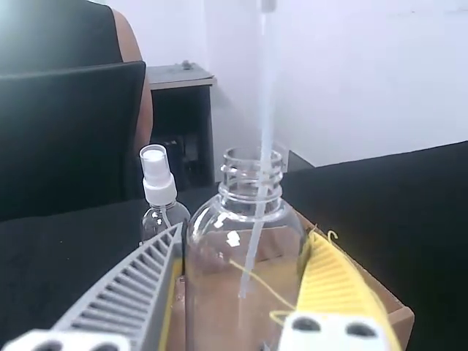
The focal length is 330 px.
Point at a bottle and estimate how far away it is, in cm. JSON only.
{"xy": [227, 319], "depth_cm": 10.5}
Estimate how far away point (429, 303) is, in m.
0.303
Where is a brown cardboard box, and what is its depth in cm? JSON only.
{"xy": [400, 314], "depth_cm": 21.3}
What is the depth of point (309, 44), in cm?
111.5
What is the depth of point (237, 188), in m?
0.102
